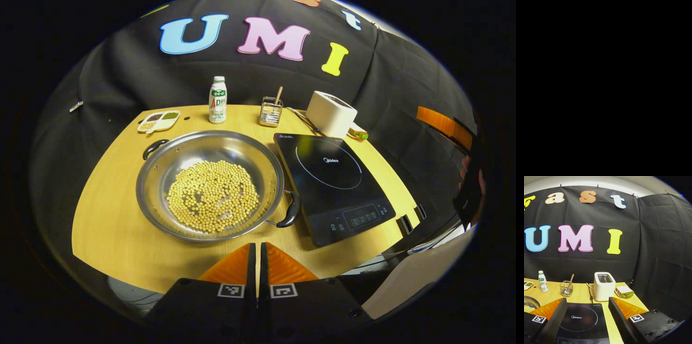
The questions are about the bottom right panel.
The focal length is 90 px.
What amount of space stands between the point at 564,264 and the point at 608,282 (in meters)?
0.544

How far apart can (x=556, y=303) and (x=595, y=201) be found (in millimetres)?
1145

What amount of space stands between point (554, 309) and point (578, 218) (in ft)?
3.087

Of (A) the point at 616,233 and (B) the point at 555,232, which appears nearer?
(B) the point at 555,232

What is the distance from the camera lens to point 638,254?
1.102 m

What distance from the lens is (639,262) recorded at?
1.083 metres

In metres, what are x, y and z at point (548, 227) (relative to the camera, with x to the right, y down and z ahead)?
(-0.594, -0.406, 0.659)

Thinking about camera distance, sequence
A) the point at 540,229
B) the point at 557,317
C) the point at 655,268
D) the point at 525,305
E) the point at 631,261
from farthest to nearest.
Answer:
the point at 631,261
the point at 655,268
the point at 540,229
the point at 525,305
the point at 557,317

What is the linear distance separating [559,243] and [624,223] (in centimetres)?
81.8

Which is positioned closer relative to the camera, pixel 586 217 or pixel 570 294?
pixel 570 294

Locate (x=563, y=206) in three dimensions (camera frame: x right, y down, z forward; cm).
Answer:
(-44.4, -69.0, 67.2)

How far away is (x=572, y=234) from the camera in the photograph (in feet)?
2.540

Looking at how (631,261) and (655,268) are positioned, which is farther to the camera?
(631,261)

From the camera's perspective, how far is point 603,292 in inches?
19.36

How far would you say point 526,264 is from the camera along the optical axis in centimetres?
59.9

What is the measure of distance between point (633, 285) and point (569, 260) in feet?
3.010

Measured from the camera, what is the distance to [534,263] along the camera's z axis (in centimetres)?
66.9

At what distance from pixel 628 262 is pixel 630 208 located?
0.879 metres

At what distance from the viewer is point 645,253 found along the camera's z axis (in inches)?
40.01

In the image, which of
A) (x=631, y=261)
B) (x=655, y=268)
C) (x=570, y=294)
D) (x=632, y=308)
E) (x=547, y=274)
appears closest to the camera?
(x=632, y=308)

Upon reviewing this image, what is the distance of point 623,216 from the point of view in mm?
955

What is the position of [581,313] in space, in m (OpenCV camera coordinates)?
(-0.113, 0.302, 0.329)

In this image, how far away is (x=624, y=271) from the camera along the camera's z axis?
1067 millimetres
